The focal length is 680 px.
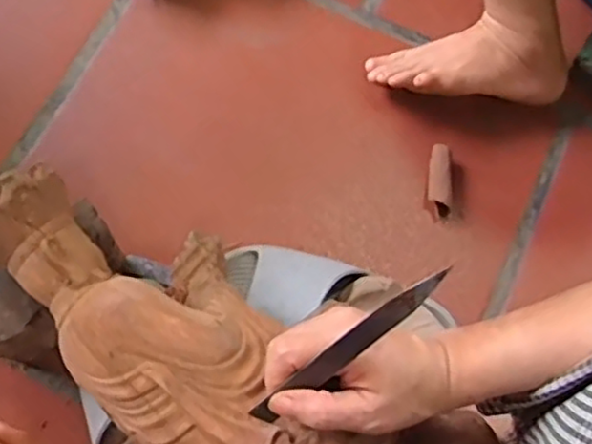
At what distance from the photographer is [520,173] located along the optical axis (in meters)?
0.763

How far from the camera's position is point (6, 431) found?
1.558 ft

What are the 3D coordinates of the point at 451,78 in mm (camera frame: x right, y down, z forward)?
(161, -150, 724)

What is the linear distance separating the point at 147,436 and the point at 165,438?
18 mm

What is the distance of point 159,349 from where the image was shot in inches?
17.63

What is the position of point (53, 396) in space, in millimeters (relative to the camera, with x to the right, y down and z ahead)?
(-235, 169, 643)

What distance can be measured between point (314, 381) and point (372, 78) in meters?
0.421

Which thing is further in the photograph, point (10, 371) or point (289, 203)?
point (289, 203)

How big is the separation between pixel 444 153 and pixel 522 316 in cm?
32.5

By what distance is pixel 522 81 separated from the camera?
73.6cm

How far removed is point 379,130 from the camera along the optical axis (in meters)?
0.749

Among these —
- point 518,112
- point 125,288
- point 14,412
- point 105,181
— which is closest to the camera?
point 125,288

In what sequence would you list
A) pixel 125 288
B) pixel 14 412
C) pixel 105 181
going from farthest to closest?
pixel 105 181 → pixel 14 412 → pixel 125 288

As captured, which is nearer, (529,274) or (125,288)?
(125,288)

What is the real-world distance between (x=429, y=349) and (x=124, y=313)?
199 mm

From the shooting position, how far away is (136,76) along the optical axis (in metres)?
0.719

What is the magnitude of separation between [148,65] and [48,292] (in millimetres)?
324

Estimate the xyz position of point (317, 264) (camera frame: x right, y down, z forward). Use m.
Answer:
(0.019, 0.040, 0.645)

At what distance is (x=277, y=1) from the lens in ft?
2.562

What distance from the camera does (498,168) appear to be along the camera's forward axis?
2.495 ft

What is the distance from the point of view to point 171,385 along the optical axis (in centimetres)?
45.0

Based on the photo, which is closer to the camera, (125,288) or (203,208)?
(125,288)

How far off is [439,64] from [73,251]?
0.440 m
